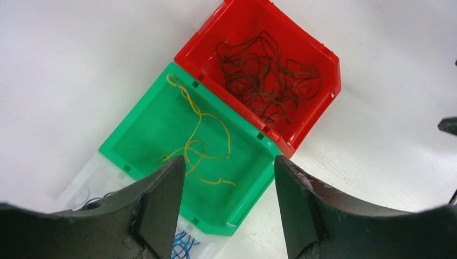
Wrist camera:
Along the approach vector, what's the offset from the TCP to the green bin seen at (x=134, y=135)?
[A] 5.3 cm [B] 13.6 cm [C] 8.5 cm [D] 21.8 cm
[C] 8.5 cm
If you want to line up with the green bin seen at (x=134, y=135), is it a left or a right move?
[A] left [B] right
[A] left
